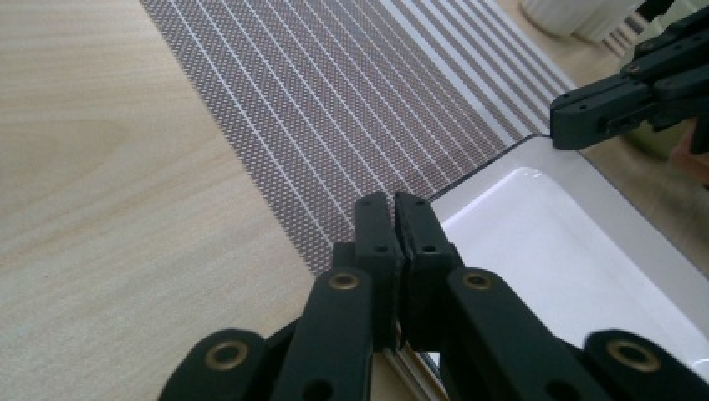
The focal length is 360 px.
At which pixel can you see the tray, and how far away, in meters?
(537, 243), 0.182 meters

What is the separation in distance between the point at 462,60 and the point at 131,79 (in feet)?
0.68

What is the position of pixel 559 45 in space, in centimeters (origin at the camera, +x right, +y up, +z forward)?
(19.8, 15.0, 35.0)

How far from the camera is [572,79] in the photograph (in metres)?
0.32

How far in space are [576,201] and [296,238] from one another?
0.16 m

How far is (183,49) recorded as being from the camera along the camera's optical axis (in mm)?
159

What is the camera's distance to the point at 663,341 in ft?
0.59

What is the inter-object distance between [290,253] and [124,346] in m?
0.06

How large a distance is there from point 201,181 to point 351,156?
0.07m

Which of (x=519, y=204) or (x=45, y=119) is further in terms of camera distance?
(x=519, y=204)

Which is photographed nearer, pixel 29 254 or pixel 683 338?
pixel 29 254

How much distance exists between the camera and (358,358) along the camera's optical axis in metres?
0.05

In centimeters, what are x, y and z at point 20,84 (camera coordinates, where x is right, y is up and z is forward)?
(-11.4, 4.0, 12.3)

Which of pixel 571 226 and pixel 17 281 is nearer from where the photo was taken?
pixel 17 281

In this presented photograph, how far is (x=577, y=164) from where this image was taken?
0.20 metres

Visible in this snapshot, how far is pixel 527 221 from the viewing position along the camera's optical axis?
0.19 metres

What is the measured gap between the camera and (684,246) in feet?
0.81

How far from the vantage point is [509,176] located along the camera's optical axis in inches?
7.86
